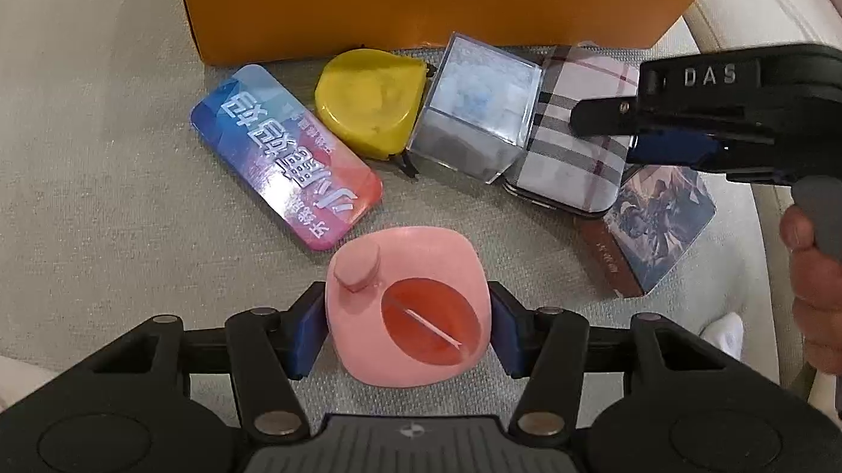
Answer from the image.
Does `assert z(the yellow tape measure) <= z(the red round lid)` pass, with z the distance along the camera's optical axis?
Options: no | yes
no

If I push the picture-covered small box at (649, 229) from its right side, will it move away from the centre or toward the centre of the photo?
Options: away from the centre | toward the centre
toward the centre

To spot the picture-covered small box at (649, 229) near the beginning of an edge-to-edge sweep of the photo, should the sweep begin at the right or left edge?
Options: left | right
right

